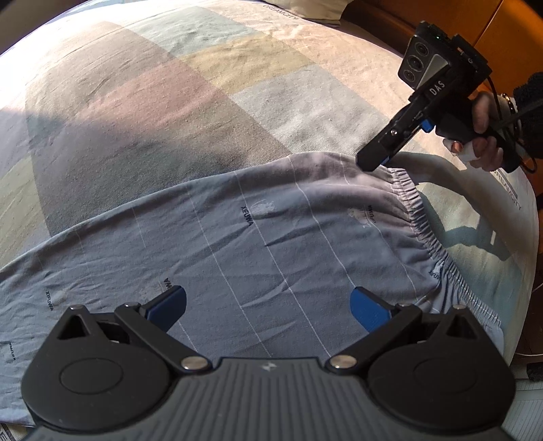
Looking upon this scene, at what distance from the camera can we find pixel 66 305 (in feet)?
0.507

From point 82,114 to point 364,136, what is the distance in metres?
0.352

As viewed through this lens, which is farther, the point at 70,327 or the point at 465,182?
the point at 465,182

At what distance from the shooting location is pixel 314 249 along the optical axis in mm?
205

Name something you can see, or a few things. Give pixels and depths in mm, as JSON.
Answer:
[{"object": "grey shorts", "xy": [272, 244], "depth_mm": 202}, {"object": "gathered elastic waistband", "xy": [421, 217], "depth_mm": 226}]

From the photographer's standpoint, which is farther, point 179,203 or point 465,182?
point 465,182

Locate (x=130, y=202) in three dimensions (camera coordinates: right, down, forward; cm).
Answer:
(-12.0, -2.2, 19.5)

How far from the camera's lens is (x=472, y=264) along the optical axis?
0.763 feet

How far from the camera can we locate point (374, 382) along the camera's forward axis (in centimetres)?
4.9

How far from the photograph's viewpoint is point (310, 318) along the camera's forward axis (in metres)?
0.183

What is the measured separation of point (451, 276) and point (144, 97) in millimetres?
399

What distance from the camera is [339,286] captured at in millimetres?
196

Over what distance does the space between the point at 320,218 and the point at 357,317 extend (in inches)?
4.22

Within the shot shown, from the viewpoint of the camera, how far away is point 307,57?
1.108 ft

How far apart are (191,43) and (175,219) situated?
31.5 cm

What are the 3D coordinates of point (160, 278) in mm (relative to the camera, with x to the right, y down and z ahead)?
(-83, 38, 179)

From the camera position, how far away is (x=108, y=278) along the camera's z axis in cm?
17.0

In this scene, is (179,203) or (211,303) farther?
(179,203)
